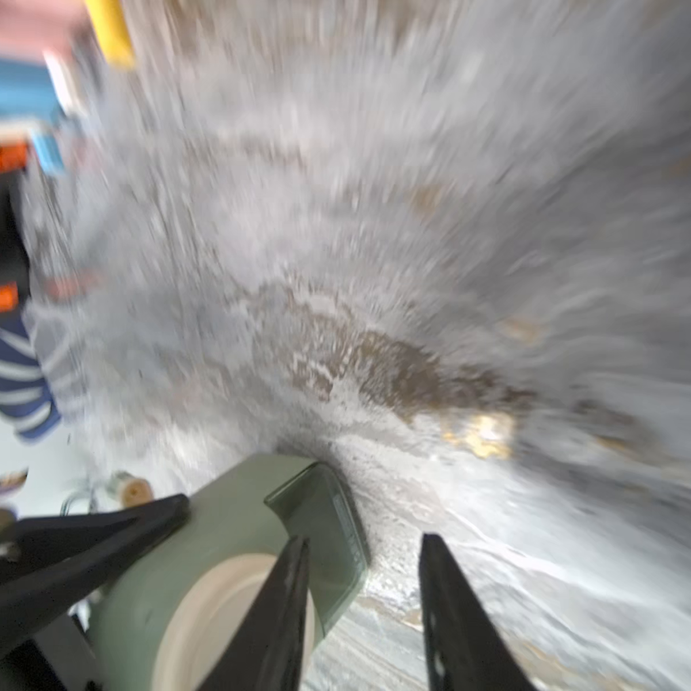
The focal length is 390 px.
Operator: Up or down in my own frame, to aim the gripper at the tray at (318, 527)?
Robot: It's down in the gripper's frame.
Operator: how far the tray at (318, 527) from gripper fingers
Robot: About 60 mm straight-line.
